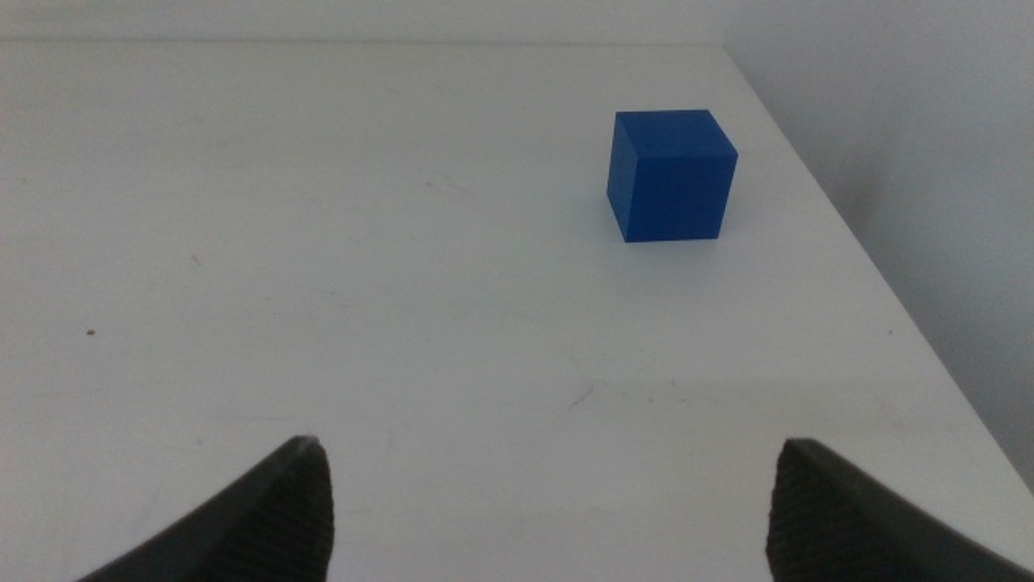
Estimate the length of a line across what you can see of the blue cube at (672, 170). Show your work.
Real size ≈ 6.8 cm
Opposite edges: (672, 110), (672, 240)
Size in the image = 240 - 110 = 130 px
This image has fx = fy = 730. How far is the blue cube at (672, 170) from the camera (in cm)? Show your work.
Distance = focal length · real size / size in the image = 730 · 6.8 / 130 = 38.2 cm
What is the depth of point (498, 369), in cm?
31.1
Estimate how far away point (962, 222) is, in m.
0.504
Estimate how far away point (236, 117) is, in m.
0.492
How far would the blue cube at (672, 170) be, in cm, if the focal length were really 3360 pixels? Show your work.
Distance = focal length · real size / size in the image = 3360 · 6.8 / 130 = 175.8 cm
